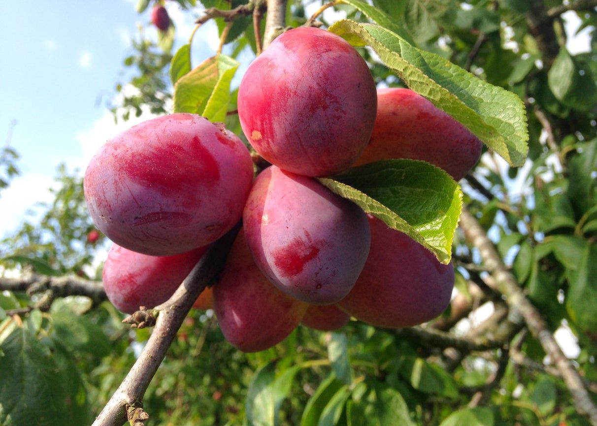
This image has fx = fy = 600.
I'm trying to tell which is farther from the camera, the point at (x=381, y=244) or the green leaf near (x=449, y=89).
the point at (x=381, y=244)

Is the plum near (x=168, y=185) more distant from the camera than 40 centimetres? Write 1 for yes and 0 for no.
0

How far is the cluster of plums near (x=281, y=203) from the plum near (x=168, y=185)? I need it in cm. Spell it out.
three centimetres

